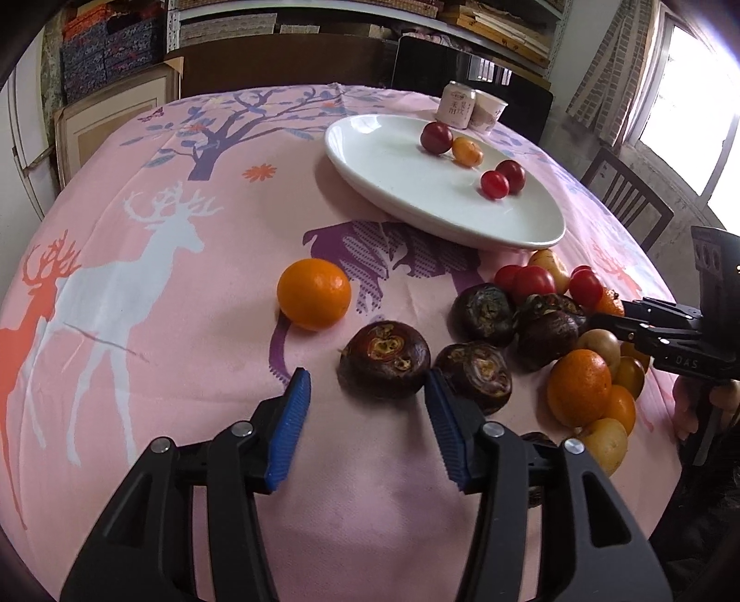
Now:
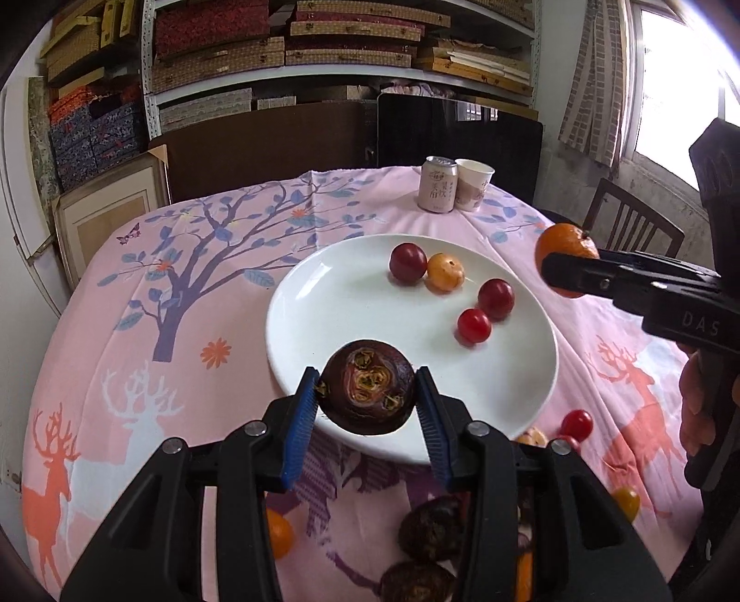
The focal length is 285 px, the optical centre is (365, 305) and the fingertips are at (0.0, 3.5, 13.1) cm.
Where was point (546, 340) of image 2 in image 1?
[554, 210]
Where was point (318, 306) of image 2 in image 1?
[360, 151]
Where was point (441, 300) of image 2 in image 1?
[463, 170]
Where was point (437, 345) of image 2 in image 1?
[462, 192]
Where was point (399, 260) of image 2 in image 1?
[430, 133]
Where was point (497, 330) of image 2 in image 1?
[512, 199]
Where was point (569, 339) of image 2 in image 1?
[569, 229]
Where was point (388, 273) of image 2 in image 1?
[418, 145]
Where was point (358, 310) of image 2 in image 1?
[395, 162]
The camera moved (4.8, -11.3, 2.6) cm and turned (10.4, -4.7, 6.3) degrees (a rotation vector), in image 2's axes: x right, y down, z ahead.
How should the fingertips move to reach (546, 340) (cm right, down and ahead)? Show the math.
In image 1: (554, 210)
Lens distortion: too large to triangulate
Depth: about 22.2 cm
Right of the camera: about 16.5 cm
Down from the camera: about 3.2 cm
Offset = (right, down, depth) - fingertips = (16.5, 3.2, 22.2) - (0.0, 3.5, 13.1) = (16.5, -0.3, 9.1) cm
Between the fingers? no
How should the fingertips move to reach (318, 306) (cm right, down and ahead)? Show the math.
In image 1: (360, 151)
Lens distortion: too large to triangulate
Depth: about 26.8 cm
Right of the camera = (x - centre x) * depth / focal length = (318 - 365) * 26.8 / 285 = -4.4 cm
Down from the camera = (y - centre y) * depth / focal length = (306 - 305) * 26.8 / 285 = 0.1 cm
Offset = (right, down, depth) - fingertips = (-4.4, 0.1, 26.8) - (0.0, 3.5, 13.1) = (-4.4, -3.4, 13.7) cm
Between the fingers? no
